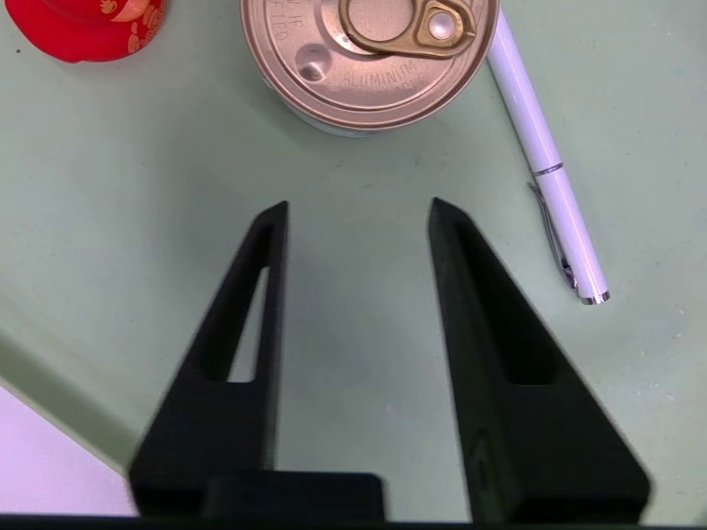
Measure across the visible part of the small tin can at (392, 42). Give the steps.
True size ≈ 6.4 cm
Edge pixels: (248, 42), (491, 42)
Apparent size = 491 - 248 = 243 px
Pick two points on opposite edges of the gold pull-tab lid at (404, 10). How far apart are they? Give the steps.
True size ≈ 3.5 cm
Edge pixels: (339, 5), (474, 17)
Apparent size = √((474 - 339)² + (17 - 5)²) = 136 px
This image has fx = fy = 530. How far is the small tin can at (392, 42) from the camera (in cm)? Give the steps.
Depth = focal length × true size / apparent size = 530 × 6.4 / 243 = 14.0 cm
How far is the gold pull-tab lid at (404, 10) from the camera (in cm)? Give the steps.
Depth = focal length × true size / apparent size = 530 × 3.5 / 136 = 13.6 cm
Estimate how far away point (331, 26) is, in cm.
13.8
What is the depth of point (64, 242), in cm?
17.5
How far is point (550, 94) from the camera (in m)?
0.173
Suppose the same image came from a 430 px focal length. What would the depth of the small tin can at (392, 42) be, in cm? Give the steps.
Depth = focal length × true size / apparent size = 430 × 6.4 / 243 = 11.3 cm
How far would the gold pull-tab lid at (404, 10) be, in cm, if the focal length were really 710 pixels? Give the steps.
Depth = focal length × true size / apparent size = 710 × 3.5 / 136 = 18.3 cm
